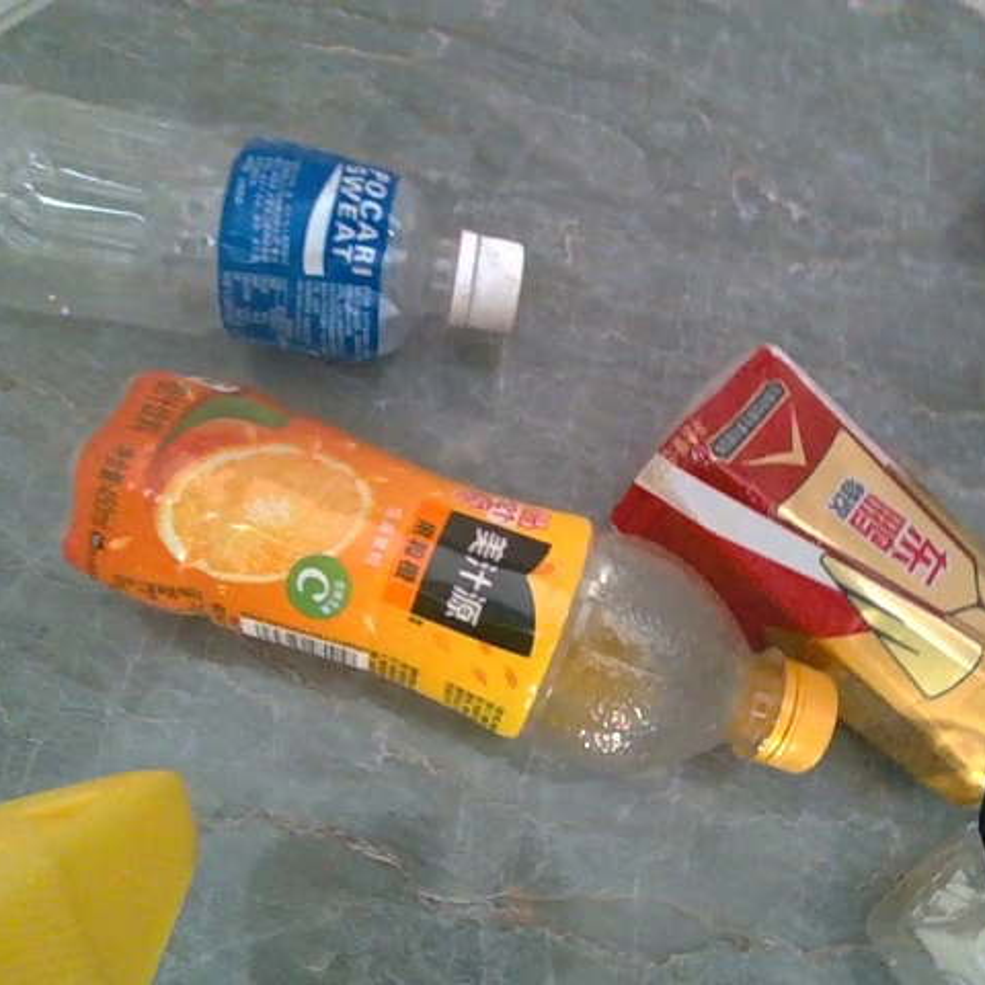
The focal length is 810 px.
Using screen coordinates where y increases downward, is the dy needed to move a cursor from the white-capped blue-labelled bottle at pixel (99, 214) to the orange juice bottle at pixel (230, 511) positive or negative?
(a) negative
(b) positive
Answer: (b)
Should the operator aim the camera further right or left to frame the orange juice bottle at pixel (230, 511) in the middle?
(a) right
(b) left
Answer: (b)
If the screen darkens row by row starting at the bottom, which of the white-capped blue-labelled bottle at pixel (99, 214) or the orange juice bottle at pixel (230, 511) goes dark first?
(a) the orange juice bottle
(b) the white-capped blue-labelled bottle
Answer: (a)
